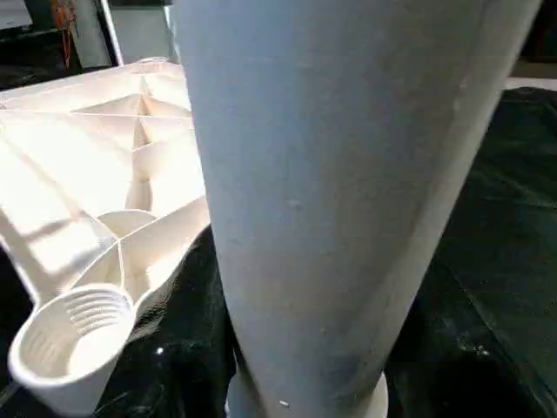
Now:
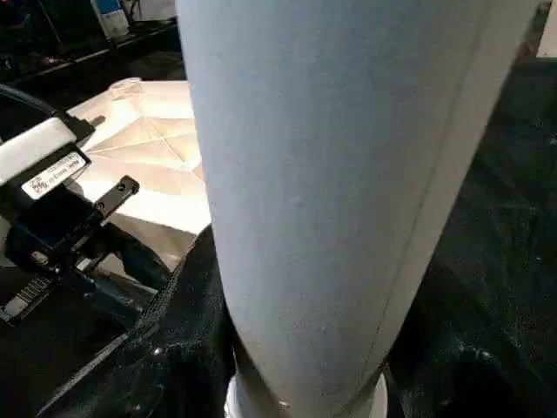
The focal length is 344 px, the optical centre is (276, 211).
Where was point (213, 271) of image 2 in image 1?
on the gripper
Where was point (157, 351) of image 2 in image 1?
on the gripper
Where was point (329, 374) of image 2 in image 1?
on the gripper
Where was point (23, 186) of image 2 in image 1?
out of view
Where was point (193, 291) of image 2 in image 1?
on the gripper
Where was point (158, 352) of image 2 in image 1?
on the gripper
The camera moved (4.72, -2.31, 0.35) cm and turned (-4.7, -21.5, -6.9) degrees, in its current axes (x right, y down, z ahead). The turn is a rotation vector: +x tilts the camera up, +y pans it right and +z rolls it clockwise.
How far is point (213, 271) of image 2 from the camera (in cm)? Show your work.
In image 1: it moves with the camera, so can't triangulate
Estimated depth ≈ 7.5 cm
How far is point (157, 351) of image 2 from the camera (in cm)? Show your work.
In image 1: it moves with the camera, so can't triangulate
Estimated depth ≈ 5.8 cm
